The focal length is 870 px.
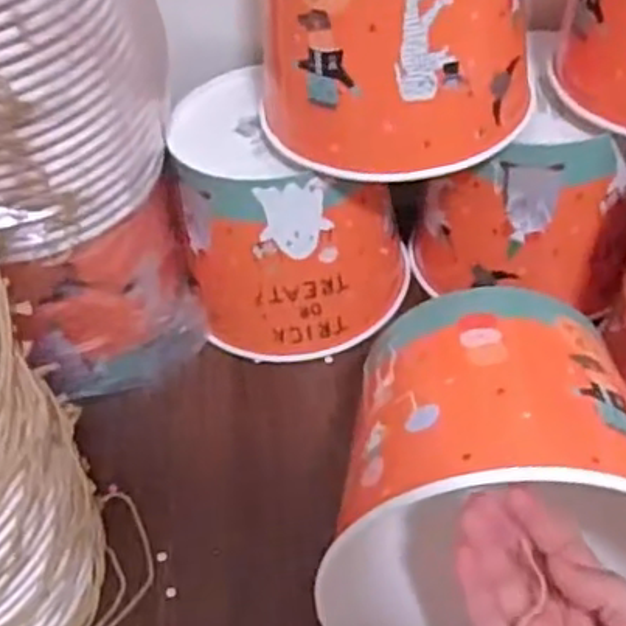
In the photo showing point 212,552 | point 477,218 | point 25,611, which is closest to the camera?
point 25,611

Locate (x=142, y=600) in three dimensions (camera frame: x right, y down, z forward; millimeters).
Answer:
(-92, 156, 471)

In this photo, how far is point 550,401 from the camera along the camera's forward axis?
0.353m

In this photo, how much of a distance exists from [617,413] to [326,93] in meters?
0.220

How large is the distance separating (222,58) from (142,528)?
31.6cm

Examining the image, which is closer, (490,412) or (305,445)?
(490,412)

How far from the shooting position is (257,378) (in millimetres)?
574

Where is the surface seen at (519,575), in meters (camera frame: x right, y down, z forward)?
(0.087, 0.110, 0.364)

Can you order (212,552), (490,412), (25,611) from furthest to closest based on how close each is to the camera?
(212,552) > (25,611) > (490,412)

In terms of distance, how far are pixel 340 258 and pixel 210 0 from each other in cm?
19.3

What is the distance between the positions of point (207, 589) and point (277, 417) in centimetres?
12.0

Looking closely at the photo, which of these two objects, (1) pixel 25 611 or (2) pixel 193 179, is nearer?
(1) pixel 25 611

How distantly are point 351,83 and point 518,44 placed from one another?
9.6 cm

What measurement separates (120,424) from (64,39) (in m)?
0.248

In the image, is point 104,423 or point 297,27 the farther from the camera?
point 104,423

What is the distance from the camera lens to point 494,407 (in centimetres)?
35.3

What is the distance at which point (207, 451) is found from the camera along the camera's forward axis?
540mm

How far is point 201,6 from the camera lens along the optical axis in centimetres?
57.6

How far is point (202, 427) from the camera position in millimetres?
554

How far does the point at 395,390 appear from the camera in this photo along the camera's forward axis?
39.2 centimetres

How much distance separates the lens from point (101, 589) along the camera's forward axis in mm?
473

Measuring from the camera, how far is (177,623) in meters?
0.461

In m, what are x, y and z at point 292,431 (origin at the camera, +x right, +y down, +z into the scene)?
(-0.012, 0.073, 0.541)
